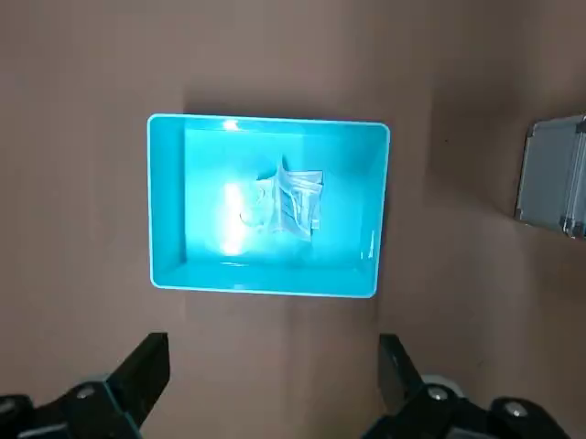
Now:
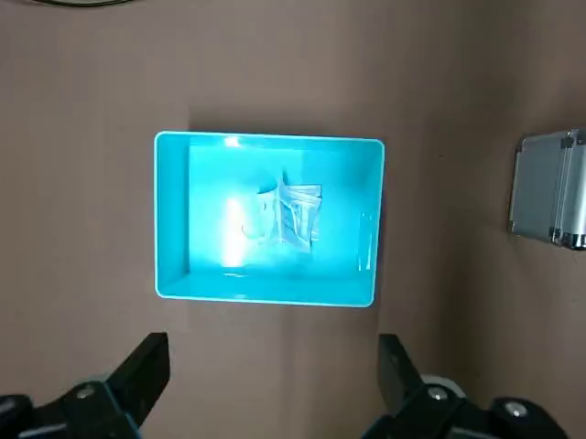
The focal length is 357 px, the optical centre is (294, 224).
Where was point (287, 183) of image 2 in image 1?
[286, 169]
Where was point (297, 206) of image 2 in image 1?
[297, 193]
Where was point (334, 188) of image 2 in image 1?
[336, 175]
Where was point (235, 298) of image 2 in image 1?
[234, 288]
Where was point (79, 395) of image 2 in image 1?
on the gripper
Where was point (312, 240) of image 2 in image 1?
[313, 228]
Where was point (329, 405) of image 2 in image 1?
[329, 395]
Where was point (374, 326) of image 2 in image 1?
[375, 317]
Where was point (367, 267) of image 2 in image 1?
[370, 256]
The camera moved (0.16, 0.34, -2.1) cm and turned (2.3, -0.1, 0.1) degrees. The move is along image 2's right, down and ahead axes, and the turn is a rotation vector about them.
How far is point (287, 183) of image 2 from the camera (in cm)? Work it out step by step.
In image 1: (286, 169)
Lens distortion: small
Corrected for the turn = (286, 169) rotated by (-2.3, 0.1, -0.1) degrees = (287, 184)
Parallax in y = 184 - 183 = 1 px, too small to triangulate
Depth ≈ 59.6 cm
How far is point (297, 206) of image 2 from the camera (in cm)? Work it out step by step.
In image 1: (297, 193)
Lens distortion: small
Corrected for the turn = (297, 193) rotated by (-2.3, 0.1, -0.1) degrees = (298, 207)
Parallax in x = 298 - 297 = 1 px, too small to triangulate
Depth ≈ 58.4 cm
